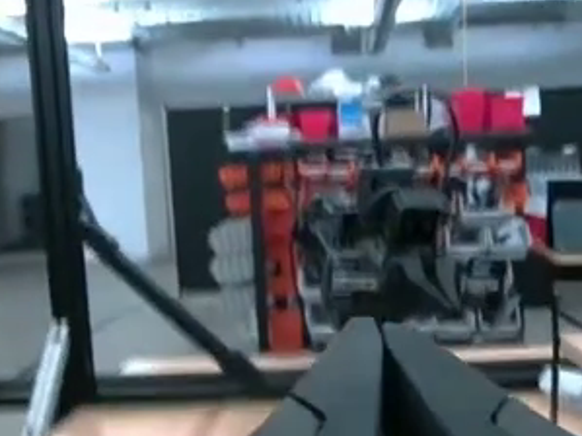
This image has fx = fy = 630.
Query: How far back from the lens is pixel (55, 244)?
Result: In camera coordinates, pixel (55, 244) has a depth of 76.1 centimetres.
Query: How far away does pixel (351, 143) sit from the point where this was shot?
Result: Relative to the camera, pixel (351, 143) sits at a depth of 238.0 centimetres.
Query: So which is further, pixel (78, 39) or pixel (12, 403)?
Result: Seen from the camera, of pixel (78, 39) and pixel (12, 403) the further one is pixel (78, 39).
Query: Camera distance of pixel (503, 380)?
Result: The depth of pixel (503, 380) is 74.3 centimetres.
